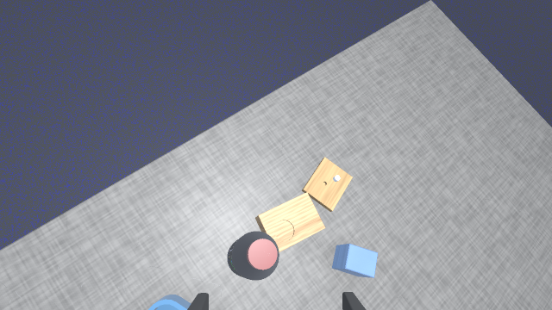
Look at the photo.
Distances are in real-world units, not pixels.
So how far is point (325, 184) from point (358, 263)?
13 centimetres
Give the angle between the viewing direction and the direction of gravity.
23 deg
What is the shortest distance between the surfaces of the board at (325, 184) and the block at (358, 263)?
5 centimetres
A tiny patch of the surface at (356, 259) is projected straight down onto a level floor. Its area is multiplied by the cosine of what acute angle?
0 deg
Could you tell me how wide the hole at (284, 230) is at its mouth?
3 centimetres
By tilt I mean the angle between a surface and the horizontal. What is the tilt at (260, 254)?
0 deg
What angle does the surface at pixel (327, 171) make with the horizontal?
0 deg
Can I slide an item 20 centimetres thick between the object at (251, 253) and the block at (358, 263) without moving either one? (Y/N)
N
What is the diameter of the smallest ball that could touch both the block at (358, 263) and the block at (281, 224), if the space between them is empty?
4 centimetres
